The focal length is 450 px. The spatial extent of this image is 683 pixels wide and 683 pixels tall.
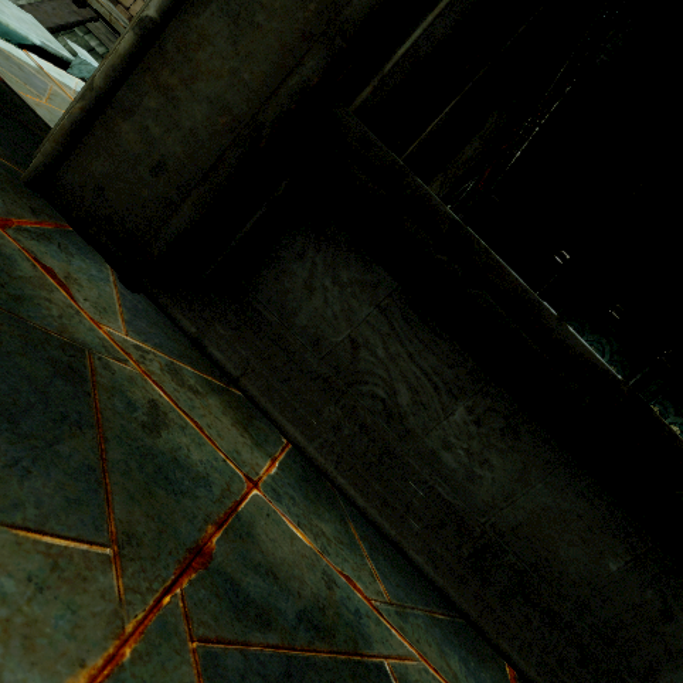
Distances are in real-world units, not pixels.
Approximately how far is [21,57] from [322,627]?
516cm

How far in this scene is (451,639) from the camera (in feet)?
4.93

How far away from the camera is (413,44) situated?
1.47m

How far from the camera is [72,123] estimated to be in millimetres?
1577

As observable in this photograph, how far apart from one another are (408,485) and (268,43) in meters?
1.61

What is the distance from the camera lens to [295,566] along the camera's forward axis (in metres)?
1.23

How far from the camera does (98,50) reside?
8.63 meters

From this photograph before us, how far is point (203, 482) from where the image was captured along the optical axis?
3.97ft

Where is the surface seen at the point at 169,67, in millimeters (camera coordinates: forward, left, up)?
(1517, 579, 928)

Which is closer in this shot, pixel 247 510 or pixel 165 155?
pixel 247 510

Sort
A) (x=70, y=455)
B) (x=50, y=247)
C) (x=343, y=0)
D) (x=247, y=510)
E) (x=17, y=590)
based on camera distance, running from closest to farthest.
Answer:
(x=17, y=590) < (x=70, y=455) < (x=247, y=510) < (x=343, y=0) < (x=50, y=247)

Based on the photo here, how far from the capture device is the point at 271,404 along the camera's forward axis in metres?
1.63

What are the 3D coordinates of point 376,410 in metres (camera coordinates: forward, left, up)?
(1.76, -0.14, -0.26)

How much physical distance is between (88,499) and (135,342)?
61 centimetres

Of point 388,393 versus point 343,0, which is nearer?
point 343,0

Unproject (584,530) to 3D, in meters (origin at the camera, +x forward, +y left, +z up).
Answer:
(1.68, -0.91, -0.70)

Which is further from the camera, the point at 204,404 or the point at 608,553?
the point at 608,553

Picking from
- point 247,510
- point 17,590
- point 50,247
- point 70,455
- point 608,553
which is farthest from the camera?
point 608,553

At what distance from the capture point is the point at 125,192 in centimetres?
162

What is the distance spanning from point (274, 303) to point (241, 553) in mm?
920

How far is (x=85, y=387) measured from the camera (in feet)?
3.79

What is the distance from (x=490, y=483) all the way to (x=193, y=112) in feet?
5.59

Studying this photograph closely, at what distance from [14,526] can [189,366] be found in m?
0.79
